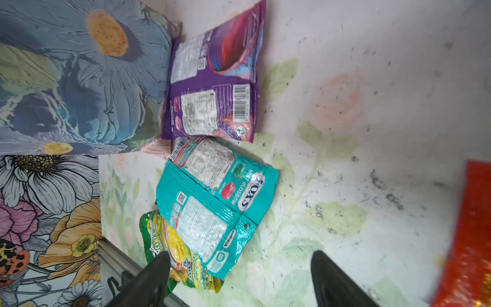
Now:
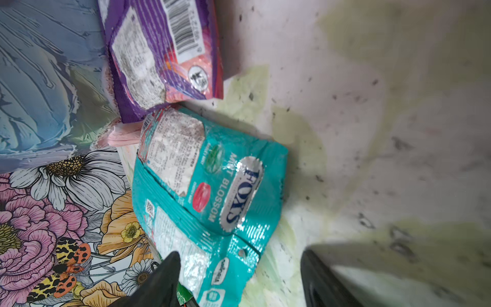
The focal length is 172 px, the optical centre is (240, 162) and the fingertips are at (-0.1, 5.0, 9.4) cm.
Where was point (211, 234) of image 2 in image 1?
[232, 212]
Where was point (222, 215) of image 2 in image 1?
[240, 201]
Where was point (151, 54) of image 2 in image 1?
[215, 111]
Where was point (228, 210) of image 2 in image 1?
[243, 199]
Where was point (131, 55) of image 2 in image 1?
[200, 107]
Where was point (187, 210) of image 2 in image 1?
[216, 198]
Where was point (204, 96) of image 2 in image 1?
[241, 139]
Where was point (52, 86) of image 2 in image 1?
[135, 107]
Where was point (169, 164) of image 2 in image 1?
[206, 170]
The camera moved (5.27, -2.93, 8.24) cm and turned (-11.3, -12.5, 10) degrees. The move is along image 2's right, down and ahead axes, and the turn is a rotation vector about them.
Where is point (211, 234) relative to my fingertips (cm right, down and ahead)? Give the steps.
In image 1: (232, 212)
Lens distortion: small
Without the rotation = (232, 212) rotated by (11.3, 12.5, -10) degrees = (275, 175)
Parallax in x = 275 - 211 = 64 px
Pixels from centre = 275 - 240 = 35 px
Depth = (focal length * move right - pixels from centre * move ahead) / parallax = (172 * 5.27 - 35 * 8.24) / 64 = (906.44 - 288.4) / 64 = 618.04 / 64 = 9.7 cm
Right of the camera: about -1.7 cm
Down from the camera: about 3.8 cm
From the fingertips = (right, down, depth) - fingertips = (-1.7, 3.8, 9.7) - (-0.1, 5.0, 9.4) = (-1.6, -1.2, 0.3) cm
Is that point where the fingertips would close? maybe
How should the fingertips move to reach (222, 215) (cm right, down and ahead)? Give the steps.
In image 1: (240, 201)
Lens distortion: small
Without the rotation = (240, 201) rotated by (11.3, 12.5, -10) degrees = (282, 163)
Parallax in x = 282 - 222 = 60 px
Pixels from centre = 282 - 240 = 42 px
Depth = (focal length * move right - pixels from centre * move ahead) / parallax = (172 * 5.27 - 42 * 8.24) / 60 = (906.44 - 346.08) / 60 = 560.36 / 60 = 9.3 cm
Right of the camera: about -1.0 cm
Down from the camera: about 2.7 cm
From the fingertips = (right, down, depth) - fingertips = (-1.0, 2.7, 9.3) - (-0.1, 5.0, 9.4) = (-0.9, -2.3, -0.1) cm
Is that point where the fingertips would close? no
